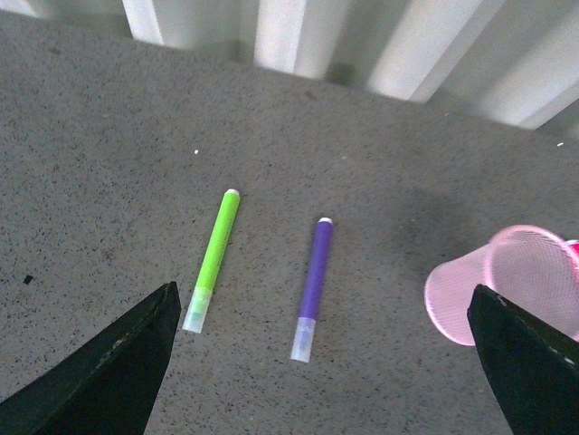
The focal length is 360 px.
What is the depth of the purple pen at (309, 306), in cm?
32.5
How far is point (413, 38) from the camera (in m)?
0.37
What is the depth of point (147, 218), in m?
0.33
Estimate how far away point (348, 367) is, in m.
0.31
